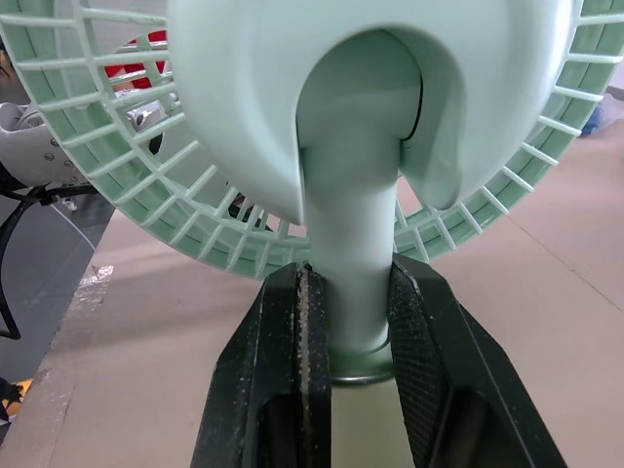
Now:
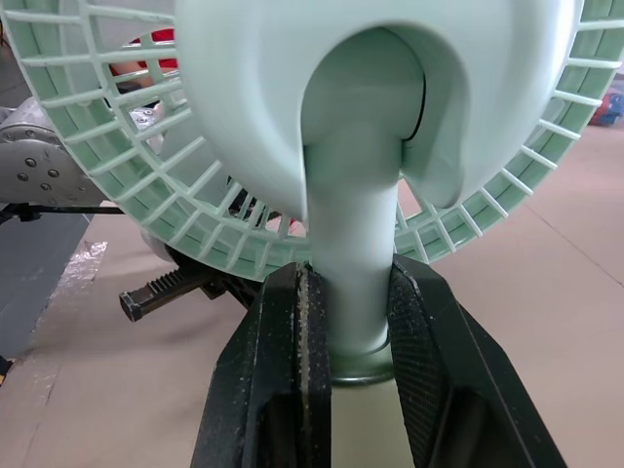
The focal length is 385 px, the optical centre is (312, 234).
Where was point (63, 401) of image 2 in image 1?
[79, 417]
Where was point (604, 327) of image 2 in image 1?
[581, 329]
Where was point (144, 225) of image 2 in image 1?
moved
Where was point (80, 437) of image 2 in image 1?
[96, 449]
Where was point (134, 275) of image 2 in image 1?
[140, 296]
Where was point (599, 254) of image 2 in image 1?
[577, 261]
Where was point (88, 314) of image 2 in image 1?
[98, 335]
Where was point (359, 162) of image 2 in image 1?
moved
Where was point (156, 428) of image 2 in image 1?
[167, 438]
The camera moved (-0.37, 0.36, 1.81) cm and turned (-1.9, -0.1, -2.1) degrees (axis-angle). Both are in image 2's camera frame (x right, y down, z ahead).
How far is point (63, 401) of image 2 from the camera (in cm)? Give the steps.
Same point in image 1: (79, 417)
Lens distortion: small
With the camera's turn undone = (79, 417) rotated by (1.9, 0.1, 2.1) degrees = (77, 393)
Shift in x = 77 - 63 = 14 px
Pixels from centre = 77 - 312 = -235 px
Depth = (focal length · move right - pixels from centre · move ahead) / shift = (385 · (-0.37) - (-235) · 1.81) / 14 = (-142.45 - (-425.35)) / 14 = 282.9 / 14 = 20.2 cm
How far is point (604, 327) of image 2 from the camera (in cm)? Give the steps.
Same point in image 1: (581, 329)
Lens distortion: small
With the camera's turn undone = (581, 329) rotated by (1.9, 0.1, 2.1) degrees = (576, 325)
Shift in x = 576 - 604 = -28 px
Pixels from centre = 576 - 312 = 264 px
Depth = (focal length · move right - pixels from centre · move ahead) / shift = (385 · (-0.37) - 264 · 1.81) / (-28) = (-142.45 - 477.84) / (-28) = -620.29 / (-28) = 22.2 cm
